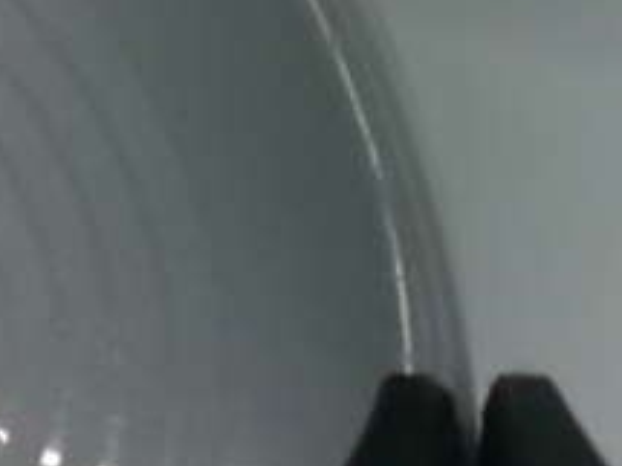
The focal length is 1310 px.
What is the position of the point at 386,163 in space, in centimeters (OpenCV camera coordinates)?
(1.5, -1.4, 26.2)

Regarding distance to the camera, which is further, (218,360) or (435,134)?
(435,134)

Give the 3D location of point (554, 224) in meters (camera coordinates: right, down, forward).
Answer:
(0.051, -0.002, 0.272)

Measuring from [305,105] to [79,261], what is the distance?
32 mm

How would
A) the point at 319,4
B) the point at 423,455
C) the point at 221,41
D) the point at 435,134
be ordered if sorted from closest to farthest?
1. the point at 423,455
2. the point at 221,41
3. the point at 319,4
4. the point at 435,134

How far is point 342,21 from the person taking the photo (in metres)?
0.268

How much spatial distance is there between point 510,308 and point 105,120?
14.9 cm

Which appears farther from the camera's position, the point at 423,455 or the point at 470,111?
the point at 470,111

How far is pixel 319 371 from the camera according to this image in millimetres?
149

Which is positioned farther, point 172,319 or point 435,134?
point 435,134

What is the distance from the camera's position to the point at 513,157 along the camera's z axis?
0.273 m

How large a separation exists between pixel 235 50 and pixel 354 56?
0.121 metres

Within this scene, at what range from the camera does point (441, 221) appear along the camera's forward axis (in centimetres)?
27.7

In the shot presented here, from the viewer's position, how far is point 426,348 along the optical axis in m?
0.228

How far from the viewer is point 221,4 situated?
5.71 inches

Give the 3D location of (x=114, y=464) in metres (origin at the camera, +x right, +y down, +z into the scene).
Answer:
(-0.022, 0.026, 0.156)

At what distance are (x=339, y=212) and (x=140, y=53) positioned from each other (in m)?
0.029

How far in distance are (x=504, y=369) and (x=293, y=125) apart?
0.504 feet

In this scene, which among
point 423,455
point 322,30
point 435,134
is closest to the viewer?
point 423,455

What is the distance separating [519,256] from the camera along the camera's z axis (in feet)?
0.907

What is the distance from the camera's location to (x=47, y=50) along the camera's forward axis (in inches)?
5.81

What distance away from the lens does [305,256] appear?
150 millimetres

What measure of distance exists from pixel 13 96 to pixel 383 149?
0.122 metres
